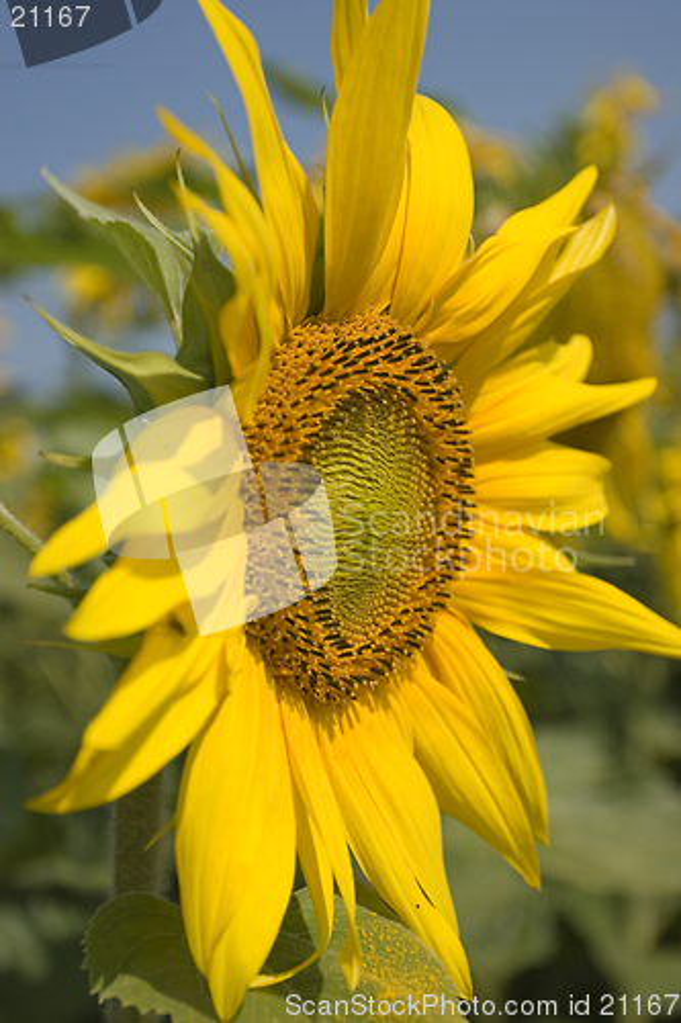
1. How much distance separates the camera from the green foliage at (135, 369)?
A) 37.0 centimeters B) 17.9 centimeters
A
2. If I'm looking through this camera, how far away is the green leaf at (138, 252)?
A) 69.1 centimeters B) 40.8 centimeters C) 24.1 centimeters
B
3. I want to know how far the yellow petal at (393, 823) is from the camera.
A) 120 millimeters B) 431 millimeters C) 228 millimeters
B
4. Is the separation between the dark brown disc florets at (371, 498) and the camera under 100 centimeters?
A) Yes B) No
A
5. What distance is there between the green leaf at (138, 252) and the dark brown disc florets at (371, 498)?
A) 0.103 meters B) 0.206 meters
A
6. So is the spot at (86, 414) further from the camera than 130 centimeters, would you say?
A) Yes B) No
B
